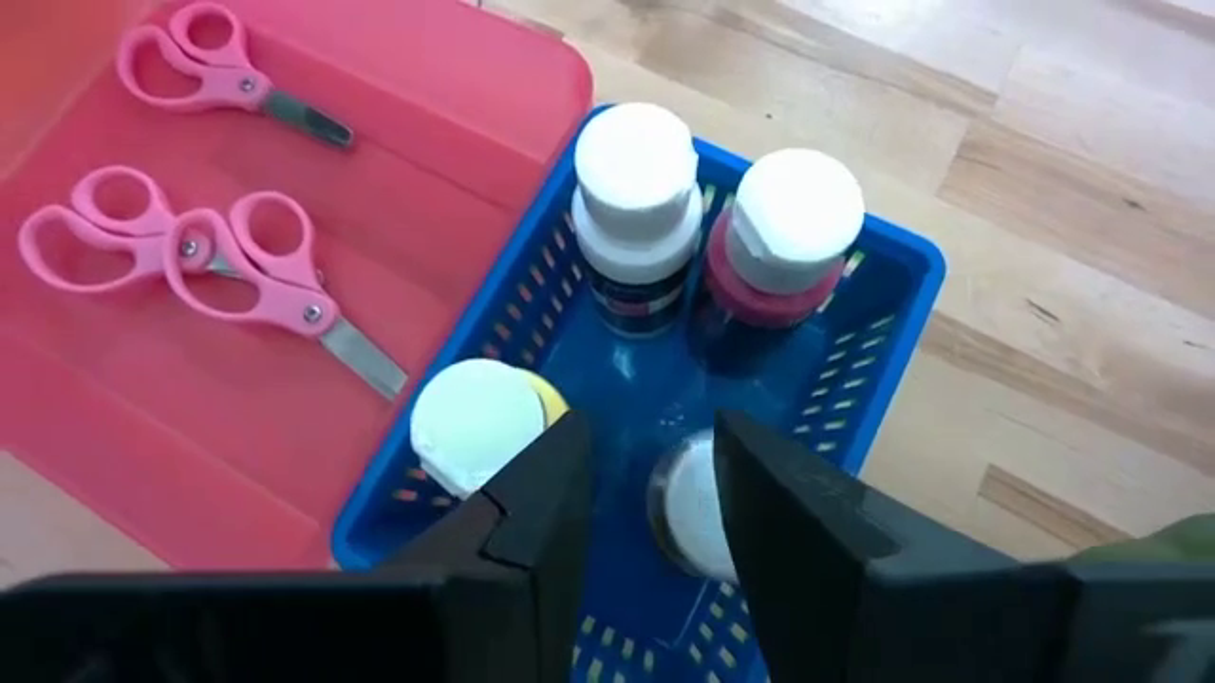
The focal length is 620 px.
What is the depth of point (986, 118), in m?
0.250
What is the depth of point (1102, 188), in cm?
23.9
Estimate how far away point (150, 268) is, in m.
0.243
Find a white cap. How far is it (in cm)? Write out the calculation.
Location: (800, 202)
Edges: (740, 274), (840, 161)
Apparent span = sqrt((840 - 740)^2 + (274 - 161)^2) = 151 px
Physical span: about 3.1 cm
Distance = focal length * physical span / apparent span = 620 * 3.1 / 151 = 12.7 cm
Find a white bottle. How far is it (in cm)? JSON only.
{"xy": [638, 202], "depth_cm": 13.1}
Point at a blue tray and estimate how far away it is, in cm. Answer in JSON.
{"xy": [665, 628], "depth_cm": 20.1}
